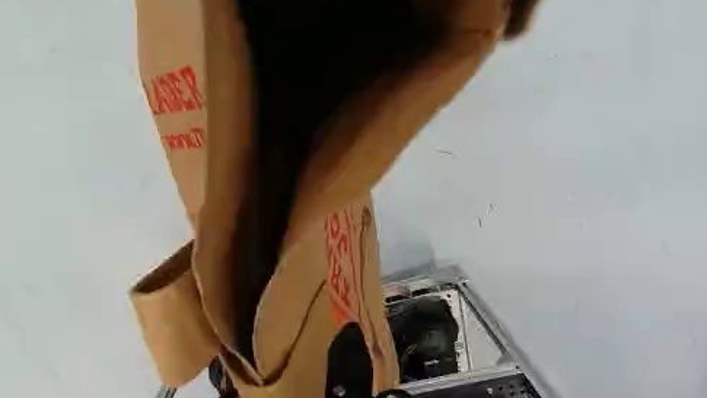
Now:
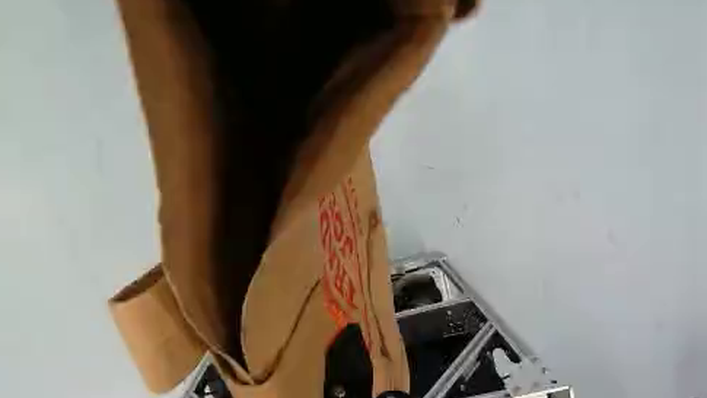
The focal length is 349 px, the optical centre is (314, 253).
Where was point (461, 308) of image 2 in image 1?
[507, 383]
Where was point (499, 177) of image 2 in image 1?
[539, 167]
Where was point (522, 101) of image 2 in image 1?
[584, 62]
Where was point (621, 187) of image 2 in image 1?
[688, 184]
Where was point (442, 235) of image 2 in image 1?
[458, 242]
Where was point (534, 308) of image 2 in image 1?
[559, 327]
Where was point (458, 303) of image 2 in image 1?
[503, 377]
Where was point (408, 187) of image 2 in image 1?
[419, 179]
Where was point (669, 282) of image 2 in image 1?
out of view
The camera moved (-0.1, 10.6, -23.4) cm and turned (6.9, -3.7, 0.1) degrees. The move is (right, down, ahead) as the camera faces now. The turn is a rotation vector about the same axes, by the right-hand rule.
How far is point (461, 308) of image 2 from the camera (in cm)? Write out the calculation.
Match in image 1: (507, 383)
Lens distortion: small
Without the rotation = (507, 383) rotated by (-6.9, 3.7, -0.1) degrees = (550, 440)
Shift in y = 440 - 308 = 132 px
Pixels from centre = 440 - 253 = 187 px
Depth = (focal length × move down - pixels from centre × move ahead) / shift = (349 × 10.6 - 187 × (-23.4)) / 132 = (3699.4 - (-4375.8)) / 132 = 8075.2 / 132 = 61.2 cm
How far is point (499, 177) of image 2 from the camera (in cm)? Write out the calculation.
Match in image 1: (539, 167)
Lens distortion: small
Without the rotation = (539, 167) rotated by (-6.9, 3.7, -0.1) degrees = (567, 207)
Shift in x = 567 - 499 = 68 px
Pixels from centre = 567 - 314 = 253 px
Depth = (focal length × move right - pixels from centre × move ahead) / shift = (349 × (-0.1) - 253 × (-23.4)) / 68 = (-34.9 - (-5920.2)) / 68 = 5885.3 / 68 = 86.5 cm
